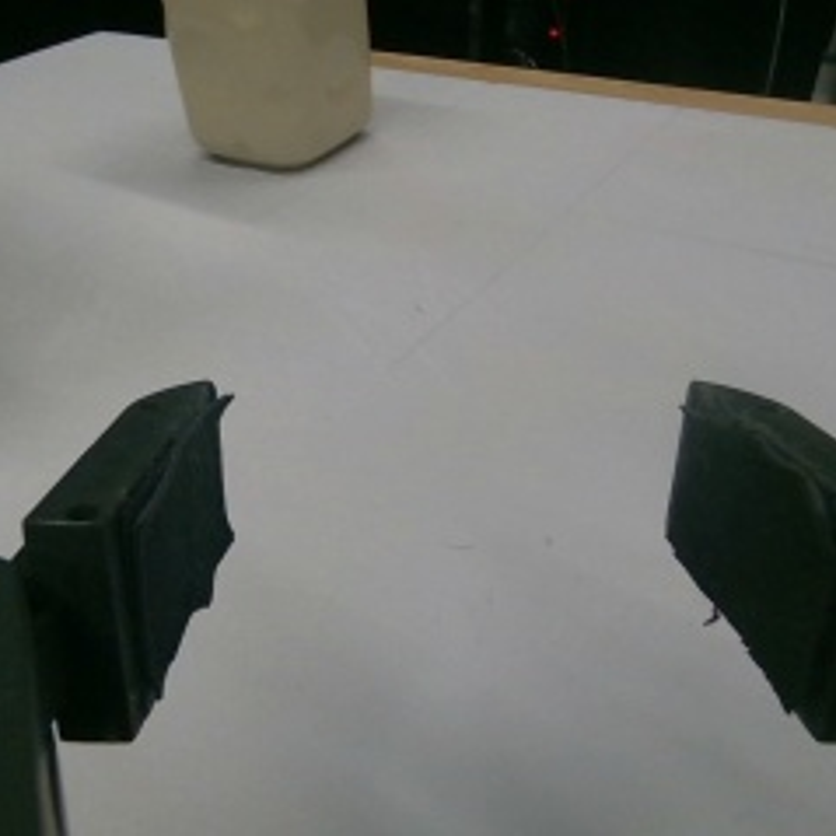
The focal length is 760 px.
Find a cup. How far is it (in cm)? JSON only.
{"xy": [271, 68], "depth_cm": 34.5}
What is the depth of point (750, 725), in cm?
14.8
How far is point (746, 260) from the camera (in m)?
0.284
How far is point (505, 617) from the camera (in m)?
0.172
